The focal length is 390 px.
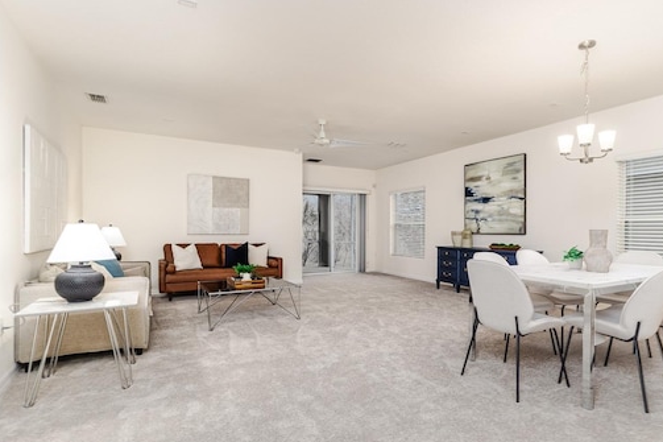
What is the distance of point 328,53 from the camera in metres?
3.28

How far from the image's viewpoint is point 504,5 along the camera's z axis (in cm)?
247

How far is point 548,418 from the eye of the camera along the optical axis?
2.02 metres

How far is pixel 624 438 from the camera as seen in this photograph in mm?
1791

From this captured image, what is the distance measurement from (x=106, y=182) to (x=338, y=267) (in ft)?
16.0

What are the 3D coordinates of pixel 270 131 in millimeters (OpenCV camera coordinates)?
(-887, -1340, 5988)

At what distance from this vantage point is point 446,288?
265 inches

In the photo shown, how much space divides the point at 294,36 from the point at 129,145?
14.4 feet

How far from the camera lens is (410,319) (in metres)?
4.40

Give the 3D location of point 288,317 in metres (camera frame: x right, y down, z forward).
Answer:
(-0.49, 1.13, 4.55)

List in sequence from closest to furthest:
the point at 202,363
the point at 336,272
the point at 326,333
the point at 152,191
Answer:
the point at 202,363 < the point at 326,333 < the point at 152,191 < the point at 336,272

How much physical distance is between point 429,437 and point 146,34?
3.37 m

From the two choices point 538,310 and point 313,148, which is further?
point 313,148

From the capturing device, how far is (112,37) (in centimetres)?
321

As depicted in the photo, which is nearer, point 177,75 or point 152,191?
point 177,75

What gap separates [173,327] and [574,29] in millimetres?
4486

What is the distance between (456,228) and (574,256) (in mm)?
3972

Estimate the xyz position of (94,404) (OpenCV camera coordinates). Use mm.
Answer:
(-1410, 1103, 2414)

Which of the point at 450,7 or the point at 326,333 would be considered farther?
the point at 326,333

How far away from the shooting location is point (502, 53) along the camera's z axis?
10.3 feet

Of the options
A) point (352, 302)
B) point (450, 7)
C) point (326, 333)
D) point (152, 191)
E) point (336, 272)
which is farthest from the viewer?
point (336, 272)

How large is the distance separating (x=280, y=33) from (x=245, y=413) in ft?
8.59

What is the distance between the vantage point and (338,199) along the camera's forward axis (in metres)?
9.12
